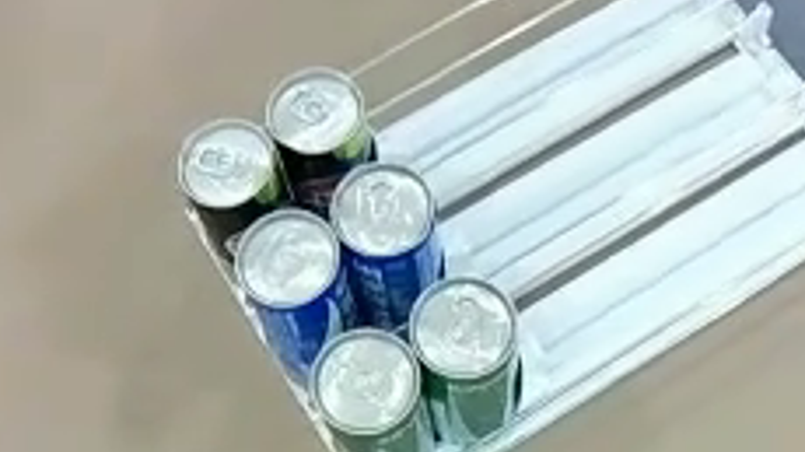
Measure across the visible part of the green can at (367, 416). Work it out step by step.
Physical size: about 4.8 cm
Endpoints: (325, 425), (425, 405)
Size in pixels = sqrt((425 - 325)^2 + (425 - 405)^2) = 102 px
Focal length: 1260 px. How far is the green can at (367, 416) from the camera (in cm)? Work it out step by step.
Depth = focal length * physical size / size in pixels = 1260 * 4.8 / 102 = 59.3 cm
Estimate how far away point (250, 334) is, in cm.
74.9
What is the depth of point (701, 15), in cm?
81.0
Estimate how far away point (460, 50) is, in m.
0.81
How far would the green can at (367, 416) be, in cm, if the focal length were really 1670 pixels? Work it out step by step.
Depth = focal length * physical size / size in pixels = 1670 * 4.8 / 102 = 78.6 cm
